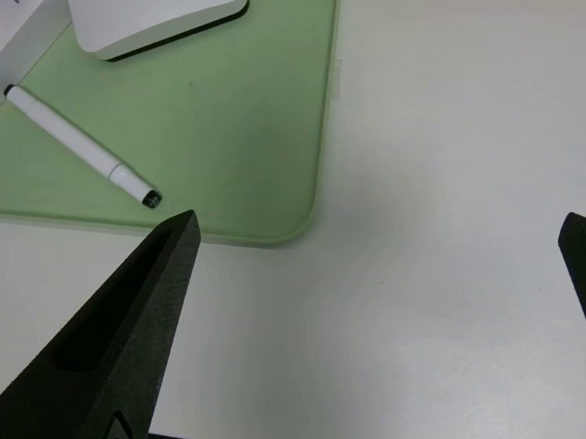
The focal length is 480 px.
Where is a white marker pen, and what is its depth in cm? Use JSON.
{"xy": [74, 139], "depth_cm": 35.0}
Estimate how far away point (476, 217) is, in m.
0.325
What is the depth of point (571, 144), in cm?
32.2
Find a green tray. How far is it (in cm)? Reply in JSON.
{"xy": [204, 108], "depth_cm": 35.5}
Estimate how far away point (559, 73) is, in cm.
32.8
